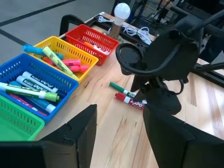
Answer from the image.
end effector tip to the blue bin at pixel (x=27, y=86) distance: 11.8 in
